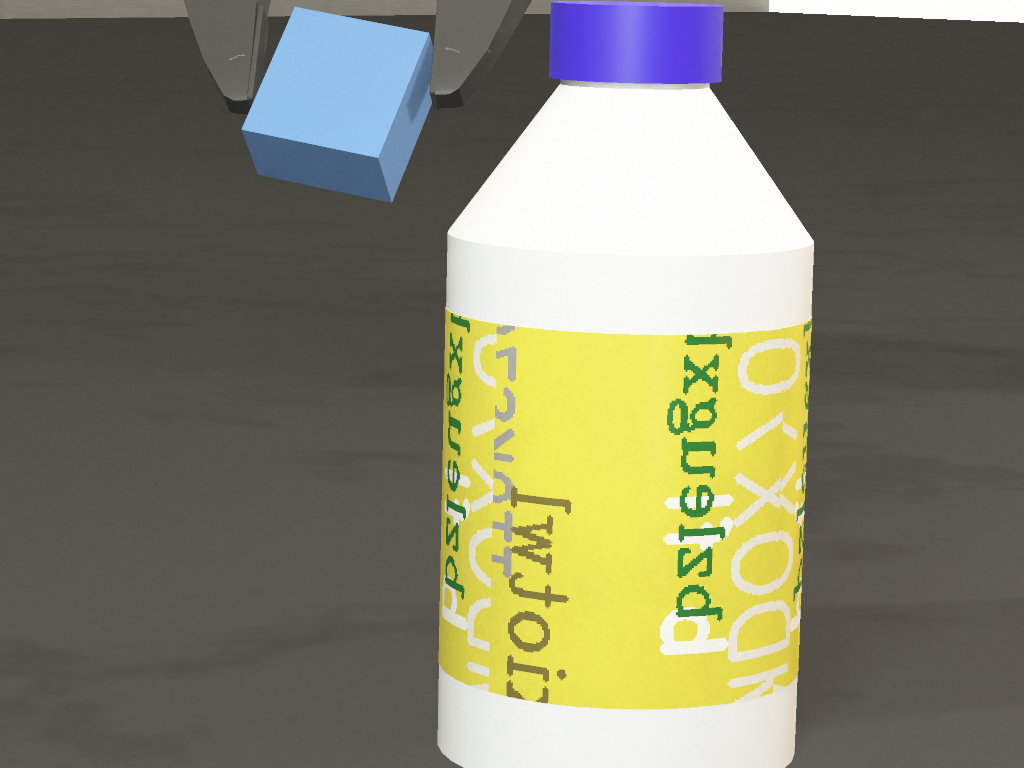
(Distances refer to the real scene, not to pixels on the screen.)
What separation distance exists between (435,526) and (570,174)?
241 mm

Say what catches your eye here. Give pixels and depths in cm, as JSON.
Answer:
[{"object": "block", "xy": [341, 104], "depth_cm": 61.7}]

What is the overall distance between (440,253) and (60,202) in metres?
0.290

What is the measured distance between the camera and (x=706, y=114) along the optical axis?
0.509 metres

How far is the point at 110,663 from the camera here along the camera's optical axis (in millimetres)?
587

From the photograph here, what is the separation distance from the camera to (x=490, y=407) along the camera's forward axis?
0.506 metres

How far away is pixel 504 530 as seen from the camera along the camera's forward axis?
19.92 inches

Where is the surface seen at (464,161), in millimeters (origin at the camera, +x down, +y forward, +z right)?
(-142, 1897, -30)

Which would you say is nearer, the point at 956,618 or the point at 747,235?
the point at 747,235

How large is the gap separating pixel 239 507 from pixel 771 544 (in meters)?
0.263

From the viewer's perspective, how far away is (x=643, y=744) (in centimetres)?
50.4

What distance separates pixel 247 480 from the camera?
78.5 cm

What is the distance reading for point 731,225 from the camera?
49.9 cm

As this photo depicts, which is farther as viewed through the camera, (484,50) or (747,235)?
(484,50)

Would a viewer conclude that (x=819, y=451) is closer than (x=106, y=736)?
No

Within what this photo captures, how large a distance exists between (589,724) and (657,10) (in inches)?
4.76

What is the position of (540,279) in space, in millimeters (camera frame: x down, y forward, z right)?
(-17, 496, 5)

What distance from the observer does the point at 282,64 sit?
0.624 metres
